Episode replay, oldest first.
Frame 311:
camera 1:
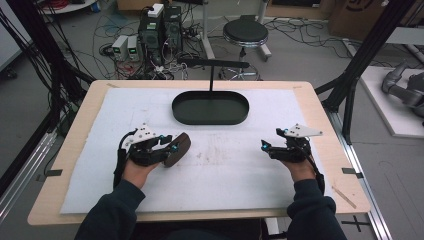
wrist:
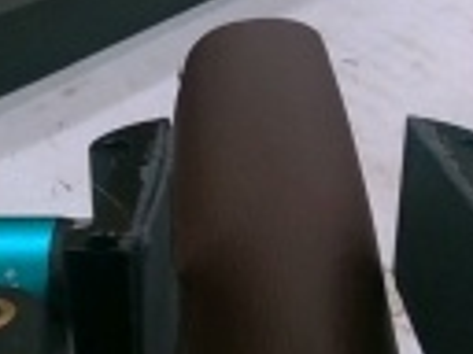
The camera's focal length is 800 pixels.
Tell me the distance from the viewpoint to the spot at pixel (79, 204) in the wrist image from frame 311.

9 inches

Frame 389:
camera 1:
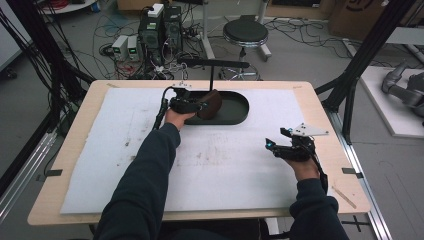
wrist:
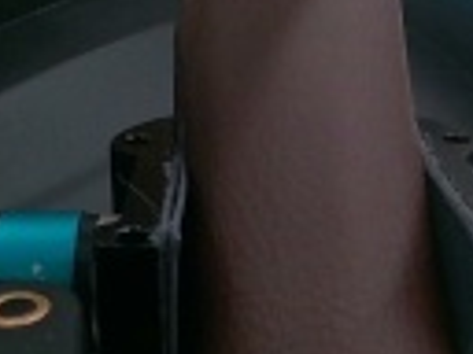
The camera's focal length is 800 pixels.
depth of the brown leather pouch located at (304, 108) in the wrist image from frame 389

4 inches

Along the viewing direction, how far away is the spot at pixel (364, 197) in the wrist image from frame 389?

4 inches

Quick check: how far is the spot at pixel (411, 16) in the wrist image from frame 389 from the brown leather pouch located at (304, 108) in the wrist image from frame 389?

7 inches

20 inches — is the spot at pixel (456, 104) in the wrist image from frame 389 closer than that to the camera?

Yes

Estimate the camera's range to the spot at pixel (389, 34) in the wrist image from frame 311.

12 inches

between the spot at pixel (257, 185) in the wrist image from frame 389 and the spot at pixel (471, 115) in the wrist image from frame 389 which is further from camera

The spot at pixel (471, 115) in the wrist image from frame 389

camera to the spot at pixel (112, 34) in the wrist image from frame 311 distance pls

10 inches

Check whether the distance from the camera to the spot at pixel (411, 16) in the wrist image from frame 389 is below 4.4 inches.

No

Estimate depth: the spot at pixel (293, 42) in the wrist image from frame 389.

4 inches

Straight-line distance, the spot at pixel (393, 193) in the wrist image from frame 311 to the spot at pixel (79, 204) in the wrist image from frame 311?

4 inches

